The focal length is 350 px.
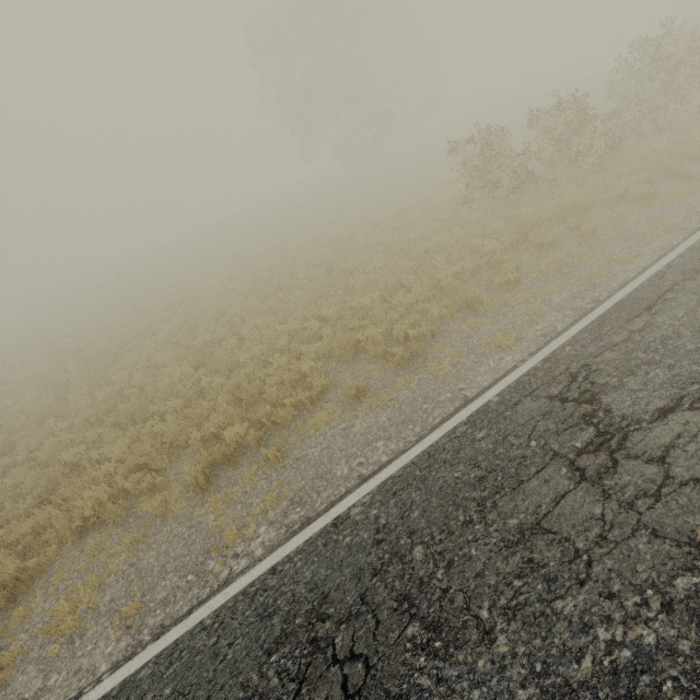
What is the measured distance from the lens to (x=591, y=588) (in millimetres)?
3213

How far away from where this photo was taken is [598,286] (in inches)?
285

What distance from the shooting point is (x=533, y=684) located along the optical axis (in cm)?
286

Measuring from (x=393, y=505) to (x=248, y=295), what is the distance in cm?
1086

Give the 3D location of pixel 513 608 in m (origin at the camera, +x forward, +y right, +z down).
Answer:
(3.29, 1.54, 2.43)

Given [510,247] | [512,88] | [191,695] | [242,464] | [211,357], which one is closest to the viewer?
[191,695]

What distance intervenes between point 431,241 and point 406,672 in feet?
37.5

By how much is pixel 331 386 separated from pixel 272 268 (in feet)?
34.2

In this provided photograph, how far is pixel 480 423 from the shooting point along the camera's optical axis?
524cm

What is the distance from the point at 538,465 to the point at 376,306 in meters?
6.18

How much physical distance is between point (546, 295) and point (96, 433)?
1155 cm

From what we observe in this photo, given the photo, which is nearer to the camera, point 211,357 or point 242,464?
point 242,464

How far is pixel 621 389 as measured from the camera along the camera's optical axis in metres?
4.83

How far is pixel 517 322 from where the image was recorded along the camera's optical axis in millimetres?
7051

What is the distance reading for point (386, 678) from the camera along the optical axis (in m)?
3.21

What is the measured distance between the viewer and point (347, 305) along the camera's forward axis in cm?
1052

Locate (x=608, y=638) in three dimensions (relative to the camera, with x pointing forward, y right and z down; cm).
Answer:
(292, 216, 240)

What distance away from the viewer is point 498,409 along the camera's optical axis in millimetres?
5348

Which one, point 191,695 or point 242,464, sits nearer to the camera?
point 191,695

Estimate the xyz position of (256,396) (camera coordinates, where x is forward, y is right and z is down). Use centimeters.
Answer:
(835, -223, 111)

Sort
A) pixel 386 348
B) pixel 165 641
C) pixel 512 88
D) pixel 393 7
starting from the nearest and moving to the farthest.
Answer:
pixel 165 641
pixel 386 348
pixel 393 7
pixel 512 88

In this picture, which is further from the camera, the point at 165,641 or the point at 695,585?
the point at 165,641
